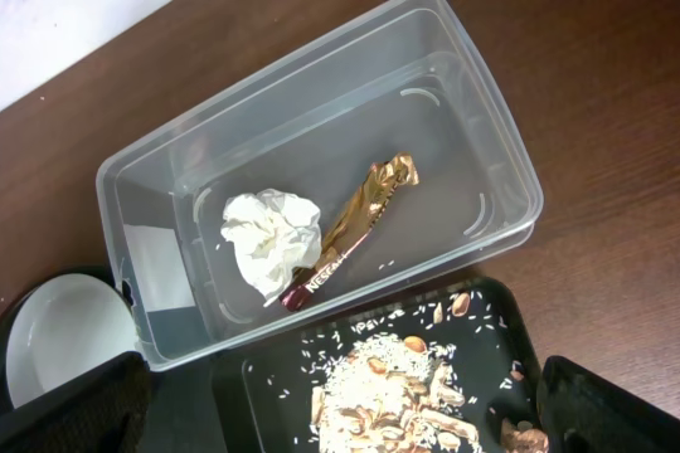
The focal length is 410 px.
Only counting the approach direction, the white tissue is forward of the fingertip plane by 9.8 inches.
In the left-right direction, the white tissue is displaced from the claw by 2.5 inches to the left.
